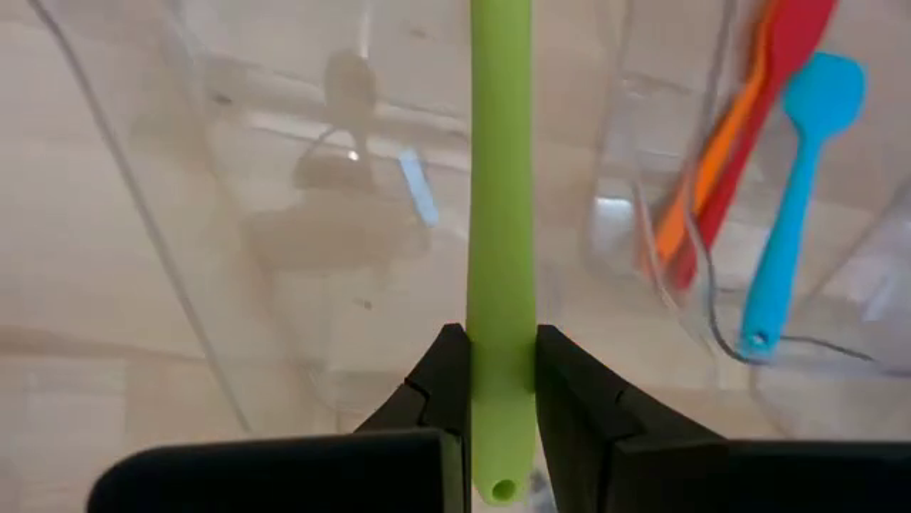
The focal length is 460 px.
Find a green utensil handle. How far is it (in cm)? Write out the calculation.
Position in the image: (501, 325)
Endpoints: (470, 252), (531, 252)
Size in the image = 531 - 470 = 61 px
Real size ≈ 1.3 cm
Distance = focal length × real size / size in the image = 460 × 1.3 / 61 = 9.8 cm
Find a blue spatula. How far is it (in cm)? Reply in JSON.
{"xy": [827, 90], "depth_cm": 26.5}
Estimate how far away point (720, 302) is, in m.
0.31
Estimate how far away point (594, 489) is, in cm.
6.6
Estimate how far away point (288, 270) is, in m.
0.23
